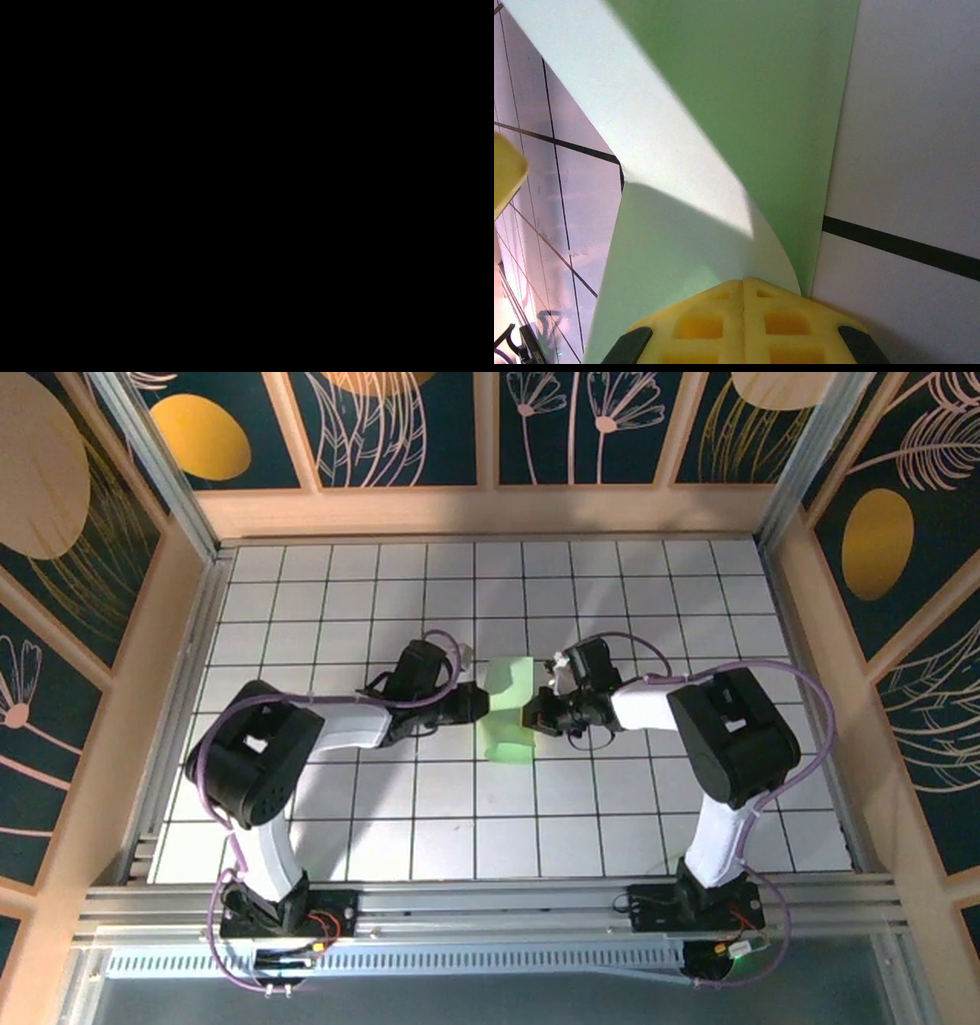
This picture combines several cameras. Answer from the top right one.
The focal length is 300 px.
The camera is separated from the sheet seen at (752, 106) by 3 inches.
The camera is separated from point (628, 251) by 6 inches.
The camera is separated from point (661, 296) by 5 inches.
